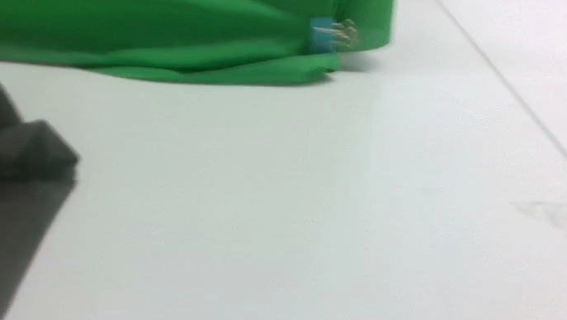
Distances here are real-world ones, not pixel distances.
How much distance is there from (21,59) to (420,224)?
379 millimetres

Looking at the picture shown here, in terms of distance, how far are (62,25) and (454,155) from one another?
0.341 meters

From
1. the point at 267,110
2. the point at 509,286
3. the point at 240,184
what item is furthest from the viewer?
the point at 267,110

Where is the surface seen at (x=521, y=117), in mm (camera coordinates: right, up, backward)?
(198, 35, -647)

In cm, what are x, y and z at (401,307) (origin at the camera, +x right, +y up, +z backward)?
(6.4, -8.0, -40.8)

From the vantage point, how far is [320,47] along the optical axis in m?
0.665

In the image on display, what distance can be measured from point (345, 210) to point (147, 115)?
18.7cm

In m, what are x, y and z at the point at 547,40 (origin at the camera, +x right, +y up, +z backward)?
(0.277, 0.125, -0.825)

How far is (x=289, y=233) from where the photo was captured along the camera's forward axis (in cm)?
46.0

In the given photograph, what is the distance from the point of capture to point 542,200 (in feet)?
1.731

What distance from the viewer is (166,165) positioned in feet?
1.700

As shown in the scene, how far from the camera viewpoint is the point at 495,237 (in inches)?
18.92

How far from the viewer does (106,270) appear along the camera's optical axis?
1.344ft

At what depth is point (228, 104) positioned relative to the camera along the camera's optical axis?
61.4cm

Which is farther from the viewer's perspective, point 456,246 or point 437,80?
point 437,80

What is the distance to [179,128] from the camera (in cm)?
56.9

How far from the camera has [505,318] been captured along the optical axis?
410mm

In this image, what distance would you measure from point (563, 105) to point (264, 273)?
1.219 ft

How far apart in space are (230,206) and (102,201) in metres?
0.082

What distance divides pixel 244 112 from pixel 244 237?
17.4cm

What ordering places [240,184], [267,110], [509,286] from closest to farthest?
[509,286]
[240,184]
[267,110]

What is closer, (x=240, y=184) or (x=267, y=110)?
(x=240, y=184)

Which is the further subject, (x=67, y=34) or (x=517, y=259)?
(x=67, y=34)
